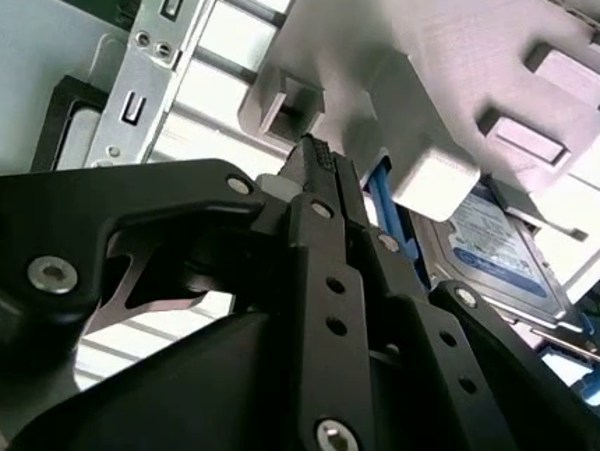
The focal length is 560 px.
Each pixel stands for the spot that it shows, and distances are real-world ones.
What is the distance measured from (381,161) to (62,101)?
0.665 feet

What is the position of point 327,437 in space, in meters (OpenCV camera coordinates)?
(0.003, 0.026, 0.068)

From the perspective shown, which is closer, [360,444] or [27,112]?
[360,444]

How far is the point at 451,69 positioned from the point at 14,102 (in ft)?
0.816

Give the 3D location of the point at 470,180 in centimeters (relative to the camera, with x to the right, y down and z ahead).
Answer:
(6.8, -1.8, 22.2)

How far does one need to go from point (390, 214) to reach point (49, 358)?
0.239 metres

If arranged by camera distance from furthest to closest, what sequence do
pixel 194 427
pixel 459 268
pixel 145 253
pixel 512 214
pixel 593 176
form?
1. pixel 593 176
2. pixel 512 214
3. pixel 459 268
4. pixel 145 253
5. pixel 194 427

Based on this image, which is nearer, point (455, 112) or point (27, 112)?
point (27, 112)

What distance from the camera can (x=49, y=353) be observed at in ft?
0.242

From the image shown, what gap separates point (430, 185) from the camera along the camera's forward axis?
0.223 metres

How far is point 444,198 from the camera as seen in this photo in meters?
0.227

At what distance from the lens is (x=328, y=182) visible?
144 mm

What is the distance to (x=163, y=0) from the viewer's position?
0.156 m

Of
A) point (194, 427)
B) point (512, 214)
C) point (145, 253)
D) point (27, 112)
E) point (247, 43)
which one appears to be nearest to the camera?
point (194, 427)

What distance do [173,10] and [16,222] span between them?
100 millimetres

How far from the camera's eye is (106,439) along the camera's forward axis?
6.2 cm

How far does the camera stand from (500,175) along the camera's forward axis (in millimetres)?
377

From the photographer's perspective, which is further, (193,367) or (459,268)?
(459,268)

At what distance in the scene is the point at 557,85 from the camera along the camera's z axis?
335mm

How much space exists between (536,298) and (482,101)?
133 millimetres

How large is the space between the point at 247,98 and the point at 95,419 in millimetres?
303

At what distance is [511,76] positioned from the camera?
0.338 meters

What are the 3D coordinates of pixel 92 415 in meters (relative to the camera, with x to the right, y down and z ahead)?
(-0.024, 0.022, 0.063)
